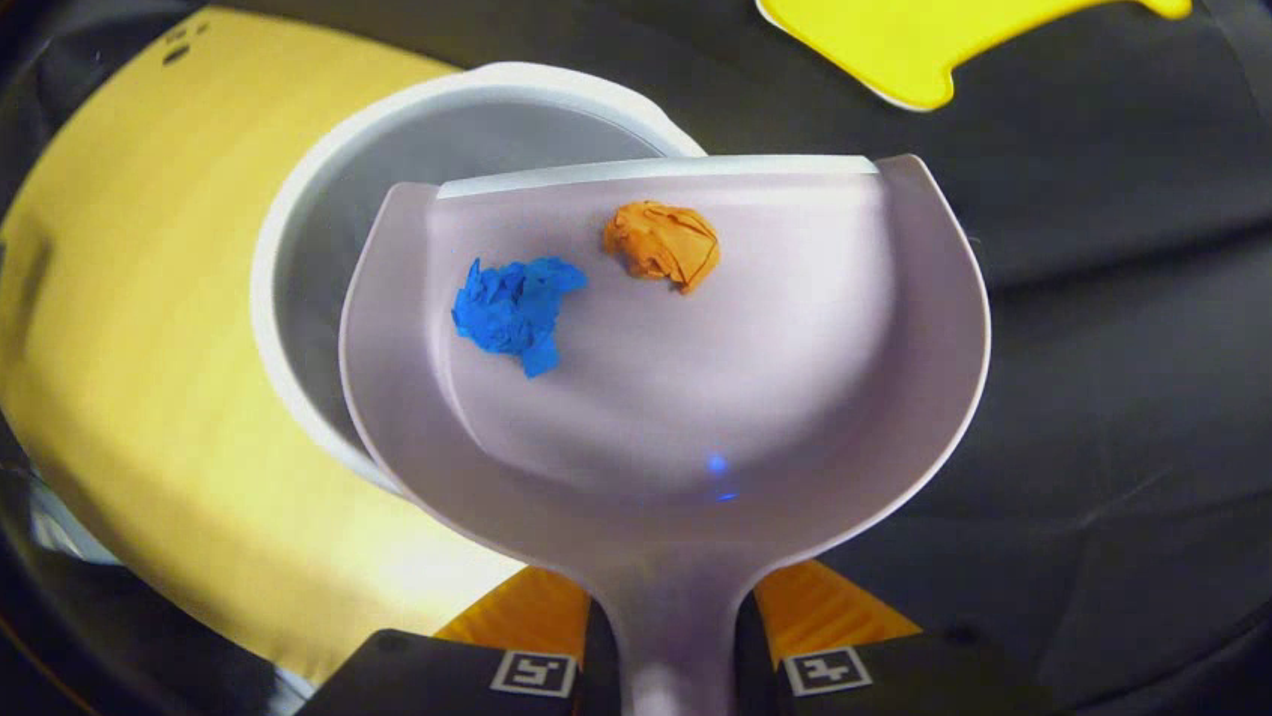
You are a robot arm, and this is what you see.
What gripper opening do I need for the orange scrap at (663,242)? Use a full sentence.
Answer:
The breadth of the orange scrap at (663,242) is about 3.8 cm.
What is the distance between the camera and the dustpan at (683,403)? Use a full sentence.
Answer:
In this image, the depth of the dustpan at (683,403) is roughly 15.0 cm.
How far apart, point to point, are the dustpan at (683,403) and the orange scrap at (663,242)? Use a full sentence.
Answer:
The dustpan at (683,403) and the orange scrap at (663,242) sit about 5.8 cm from each other.
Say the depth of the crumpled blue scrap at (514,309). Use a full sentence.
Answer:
The z-distance from the camera to the crumpled blue scrap at (514,309) is 15.1 cm.
